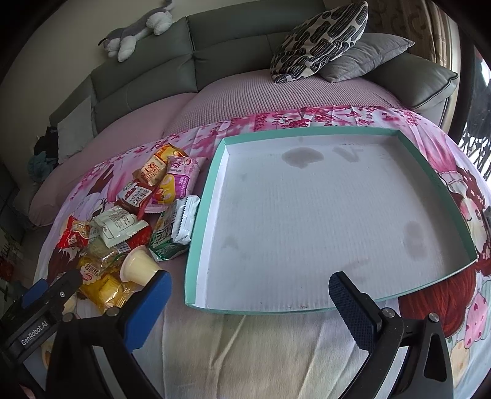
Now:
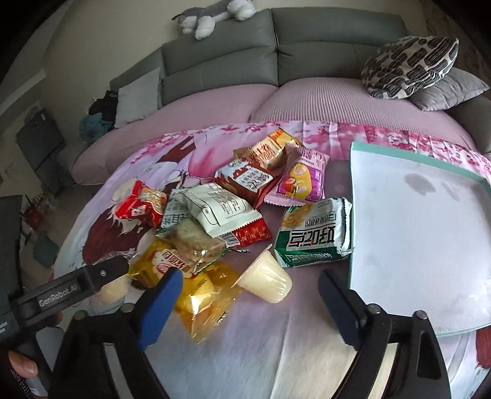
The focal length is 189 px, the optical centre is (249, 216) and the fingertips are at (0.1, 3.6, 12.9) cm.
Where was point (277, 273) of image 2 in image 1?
[147, 266]
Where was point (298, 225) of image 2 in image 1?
[160, 226]
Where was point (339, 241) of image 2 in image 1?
[176, 233]
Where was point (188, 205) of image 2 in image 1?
[98, 228]
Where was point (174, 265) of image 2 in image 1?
[91, 273]
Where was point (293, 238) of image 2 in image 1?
[157, 237]
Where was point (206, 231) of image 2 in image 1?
[105, 244]
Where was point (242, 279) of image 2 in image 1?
[122, 274]
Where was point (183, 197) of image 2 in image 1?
[94, 223]
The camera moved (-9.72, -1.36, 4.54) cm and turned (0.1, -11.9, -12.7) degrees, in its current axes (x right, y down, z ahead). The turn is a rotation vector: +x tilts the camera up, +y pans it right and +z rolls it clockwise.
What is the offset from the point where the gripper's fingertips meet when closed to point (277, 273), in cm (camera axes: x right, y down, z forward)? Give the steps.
Same point in image 1: (147, 266)
Lens distortion: too large to triangulate
Depth ≈ 13.8 cm
Right of the camera ≈ 2.2 cm
Down from the camera ≈ 4.3 cm
Offset = (right, down, depth) − fingertips = (2.2, 4.3, 13.8) − (0.1, 3.6, 12.9) = (2.1, 0.7, 0.9) cm
Between the fingers? maybe
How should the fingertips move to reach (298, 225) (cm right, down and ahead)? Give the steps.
Same point in image 1: (160, 226)
Lens distortion: too large to triangulate
Depth ≈ 15.8 cm
Right of the camera = (x − centre x) × depth ÷ focal length = (298 − 249) × 15.8 ÷ 189 = 4.1 cm
Down from the camera = (y − centre y) × depth ÷ focal length = (225 − 216) × 15.8 ÷ 189 = 0.8 cm
Offset = (right, down, depth) − fingertips = (4.1, 0.8, 15.8) − (0.1, 3.6, 12.9) = (4.0, -2.8, 2.9) cm
Between the fingers? no
